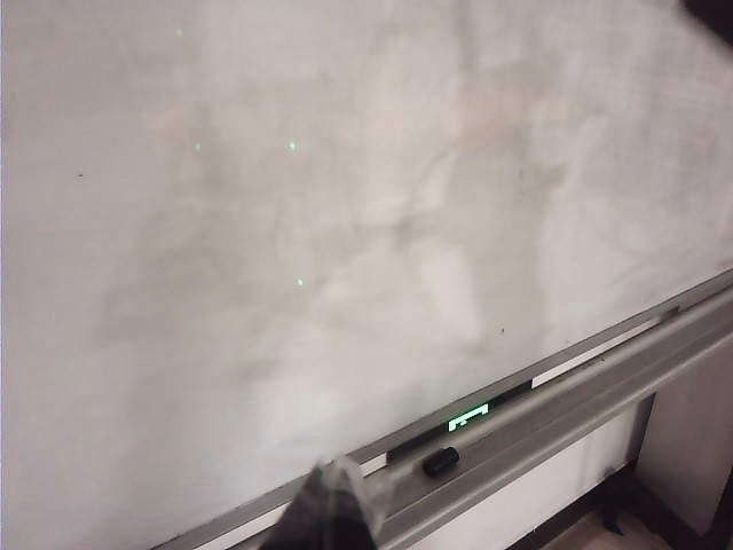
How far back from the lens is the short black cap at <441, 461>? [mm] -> 467 mm
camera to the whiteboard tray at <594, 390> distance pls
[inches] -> 22.2 in
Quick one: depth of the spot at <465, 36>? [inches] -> 13.2 in
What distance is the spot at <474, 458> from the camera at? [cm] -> 47.9 cm
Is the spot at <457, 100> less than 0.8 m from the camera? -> Yes
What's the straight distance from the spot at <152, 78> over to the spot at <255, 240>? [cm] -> 10.1 cm
